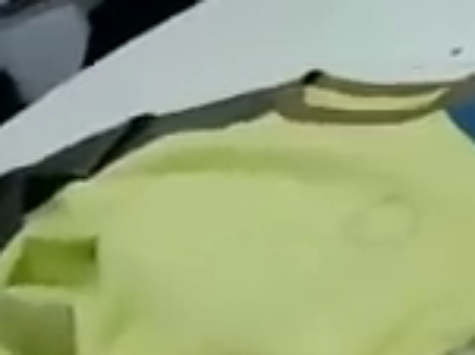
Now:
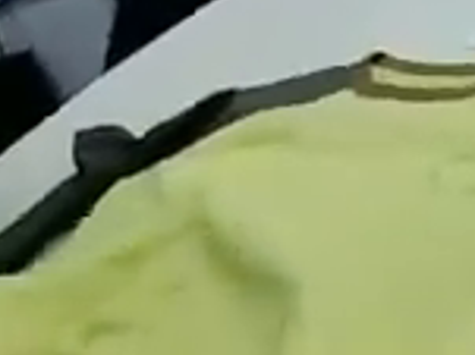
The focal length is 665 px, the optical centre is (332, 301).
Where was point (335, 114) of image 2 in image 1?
[255, 140]
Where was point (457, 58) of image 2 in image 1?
[402, 76]
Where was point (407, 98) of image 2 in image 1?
[340, 122]
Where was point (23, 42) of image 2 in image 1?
out of view
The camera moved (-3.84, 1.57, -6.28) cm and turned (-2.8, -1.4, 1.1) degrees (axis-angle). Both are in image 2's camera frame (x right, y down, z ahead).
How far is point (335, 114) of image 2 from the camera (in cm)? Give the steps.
Same point in image 1: (255, 140)
Lens distortion: too large to triangulate
Depth by eye ≈ 43.1 cm
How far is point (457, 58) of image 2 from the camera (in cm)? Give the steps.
Same point in image 1: (402, 76)
Lens distortion: too large to triangulate
Depth by eye ≈ 47.2 cm
